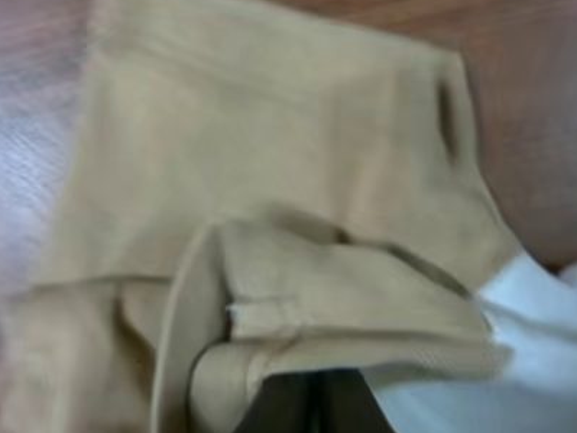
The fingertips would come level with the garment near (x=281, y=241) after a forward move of 0.02 m.
